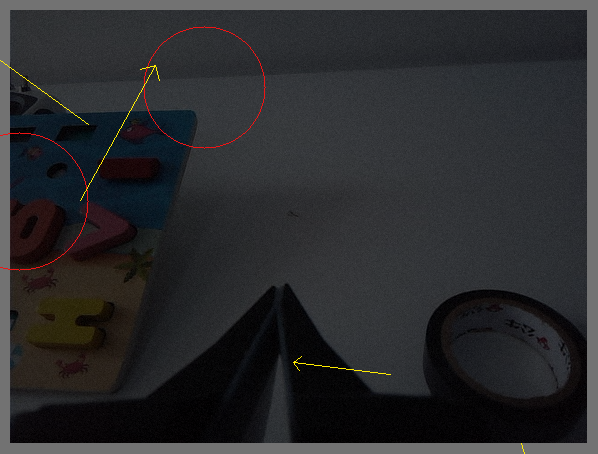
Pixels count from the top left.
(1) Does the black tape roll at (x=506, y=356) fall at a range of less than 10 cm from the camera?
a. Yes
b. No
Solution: b
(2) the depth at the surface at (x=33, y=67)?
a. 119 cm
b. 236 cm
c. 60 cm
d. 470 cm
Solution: c
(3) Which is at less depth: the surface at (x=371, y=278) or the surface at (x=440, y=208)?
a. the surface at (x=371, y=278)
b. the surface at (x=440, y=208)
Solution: a
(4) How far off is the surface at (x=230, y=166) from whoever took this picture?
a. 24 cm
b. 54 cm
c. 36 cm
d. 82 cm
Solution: c
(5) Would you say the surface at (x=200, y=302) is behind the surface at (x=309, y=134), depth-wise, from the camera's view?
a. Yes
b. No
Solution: b
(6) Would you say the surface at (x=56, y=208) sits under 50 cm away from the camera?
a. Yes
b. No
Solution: a
